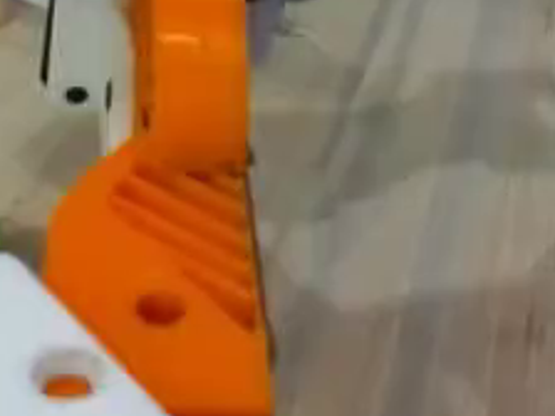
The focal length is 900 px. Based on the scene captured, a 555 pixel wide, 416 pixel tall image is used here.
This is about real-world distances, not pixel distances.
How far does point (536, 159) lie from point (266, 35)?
0.958ft

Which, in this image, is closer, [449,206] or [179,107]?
[179,107]

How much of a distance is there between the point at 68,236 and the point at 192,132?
0.110ft

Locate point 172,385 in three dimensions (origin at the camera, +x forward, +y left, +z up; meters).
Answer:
(0.139, 0.016, -0.027)

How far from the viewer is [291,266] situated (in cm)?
42.4

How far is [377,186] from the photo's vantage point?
47.9 cm

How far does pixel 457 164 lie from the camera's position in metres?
0.505

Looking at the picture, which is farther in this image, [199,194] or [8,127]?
[8,127]

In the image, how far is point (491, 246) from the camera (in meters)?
0.456

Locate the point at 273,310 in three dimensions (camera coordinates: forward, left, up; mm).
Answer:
(399, 2, -45)

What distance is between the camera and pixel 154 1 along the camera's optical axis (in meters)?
0.181

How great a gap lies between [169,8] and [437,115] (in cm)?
38.2

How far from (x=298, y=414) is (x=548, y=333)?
0.126 m

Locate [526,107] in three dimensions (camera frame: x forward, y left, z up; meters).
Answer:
(0.563, -0.149, 0.061)

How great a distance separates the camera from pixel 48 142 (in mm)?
471

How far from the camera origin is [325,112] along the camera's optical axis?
20.79 inches

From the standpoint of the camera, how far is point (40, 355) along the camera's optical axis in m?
0.155

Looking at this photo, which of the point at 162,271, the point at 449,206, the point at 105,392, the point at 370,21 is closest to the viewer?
the point at 105,392

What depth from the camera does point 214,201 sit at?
17.5cm

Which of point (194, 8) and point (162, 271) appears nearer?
point (162, 271)

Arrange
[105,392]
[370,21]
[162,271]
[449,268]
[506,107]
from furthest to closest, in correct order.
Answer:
[370,21] > [506,107] > [449,268] > [162,271] > [105,392]

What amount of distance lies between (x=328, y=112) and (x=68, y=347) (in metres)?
0.405

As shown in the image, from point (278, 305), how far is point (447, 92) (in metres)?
0.223
